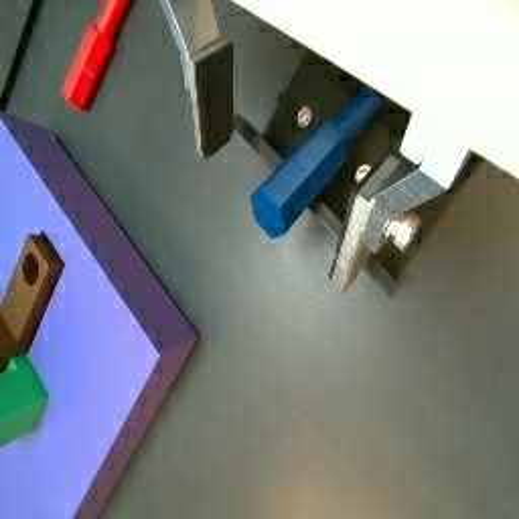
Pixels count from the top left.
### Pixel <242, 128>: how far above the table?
Its height is 49 mm.

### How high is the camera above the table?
The camera is at 228 mm.

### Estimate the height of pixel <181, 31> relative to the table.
It's 112 mm up.

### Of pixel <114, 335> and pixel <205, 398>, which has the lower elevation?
Pixel <205, 398> is lower.

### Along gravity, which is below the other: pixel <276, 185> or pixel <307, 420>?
It's pixel <307, 420>.

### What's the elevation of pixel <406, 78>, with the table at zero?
Its height is 151 mm.

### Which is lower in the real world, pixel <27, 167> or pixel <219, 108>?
Pixel <27, 167> is lower.

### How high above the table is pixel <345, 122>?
Its height is 40 mm.

